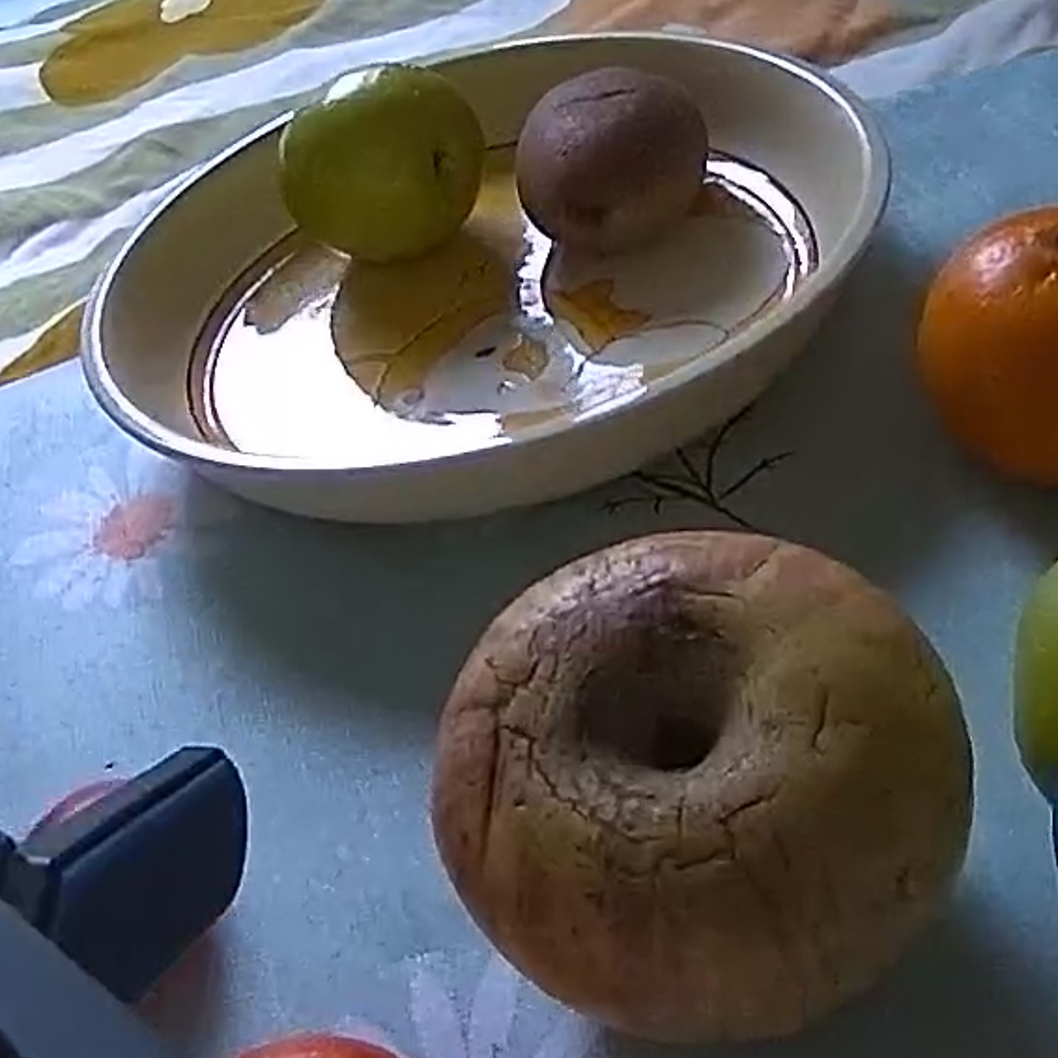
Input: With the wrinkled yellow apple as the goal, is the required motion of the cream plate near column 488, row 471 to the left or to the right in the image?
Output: right
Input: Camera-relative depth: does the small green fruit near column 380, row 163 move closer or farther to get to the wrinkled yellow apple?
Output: closer
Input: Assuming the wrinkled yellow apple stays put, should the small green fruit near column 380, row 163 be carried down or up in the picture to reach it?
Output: down
